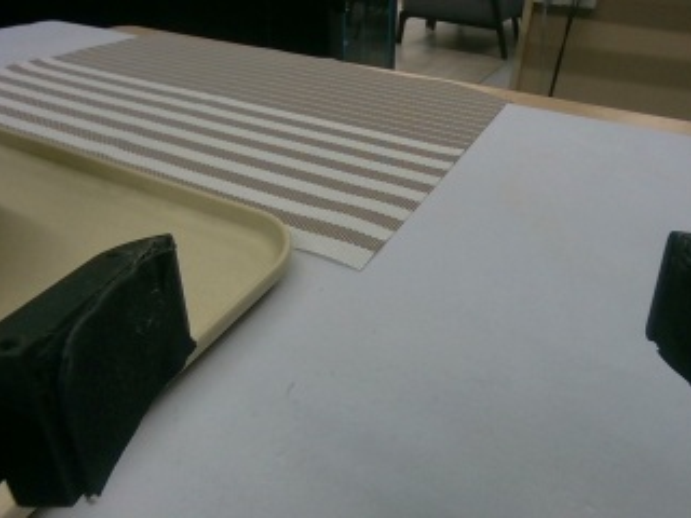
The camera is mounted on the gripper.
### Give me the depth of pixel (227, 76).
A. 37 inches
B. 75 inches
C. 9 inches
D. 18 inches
D.

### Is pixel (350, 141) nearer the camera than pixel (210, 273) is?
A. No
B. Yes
A.

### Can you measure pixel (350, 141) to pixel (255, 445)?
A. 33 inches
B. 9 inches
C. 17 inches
B.

